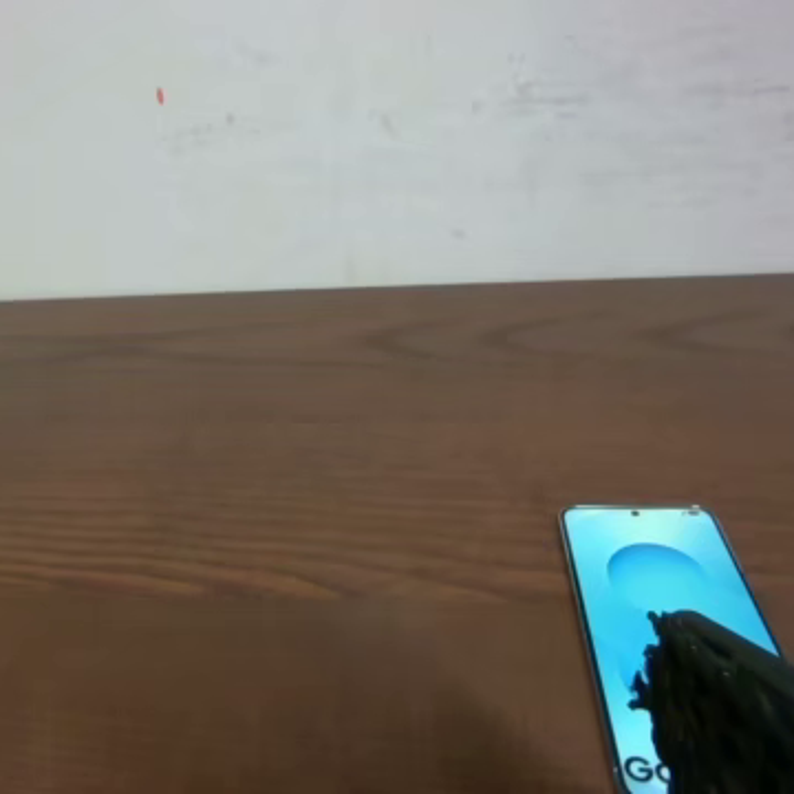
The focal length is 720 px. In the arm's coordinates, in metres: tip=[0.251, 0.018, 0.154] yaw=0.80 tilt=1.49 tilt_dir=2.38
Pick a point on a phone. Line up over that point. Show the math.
Phone: pixel (651, 559)
Spot straight below the gripper: below the image
Gap right in the image ≈ 0.143 m
Gap up in the image ≈ 0.173 m
Image right, in the arm's axes = (cos(yaw), sin(yaw)) = (cos(0.80), sin(0.80)) = (0.697, 0.717)
Image up, in the arm's axes = (-sin(yaw), cos(yaw)) = (-0.717, 0.697)
Move = gap right * image right + gap up * image up = 0.143 * (0.697, 0.717) + 0.173 * (-0.717, 0.697) = (-0.024, 0.223) m
Target = tip + move = (0.251, 0.018) + (-0.024, 0.223) = (0.227, 0.241) m
Distance to move = sqrt((-0.024)^2 + 0.223^2) = 0.224 m
Lined up before the move (within 0.02 m)? 0.224 >= 0.02, so no
